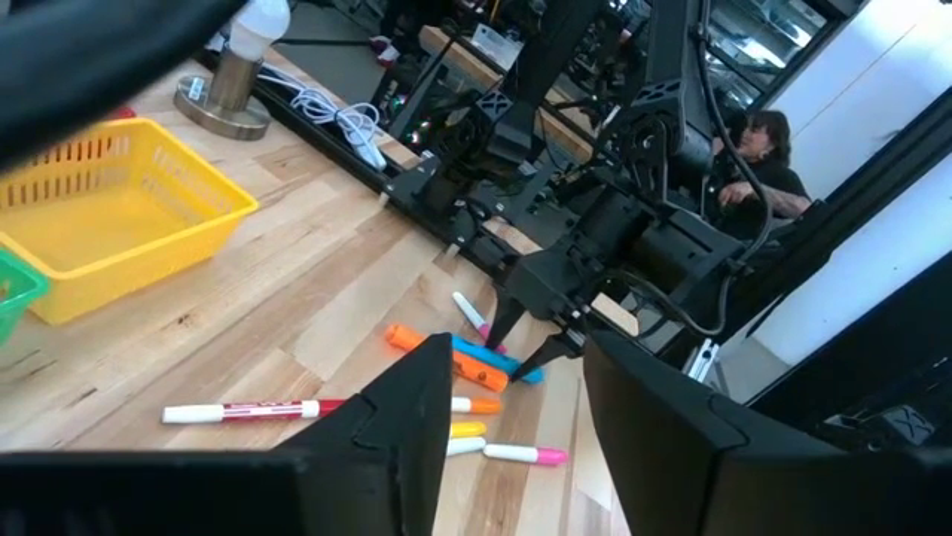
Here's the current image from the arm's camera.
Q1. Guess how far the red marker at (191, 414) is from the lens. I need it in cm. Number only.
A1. 27.7

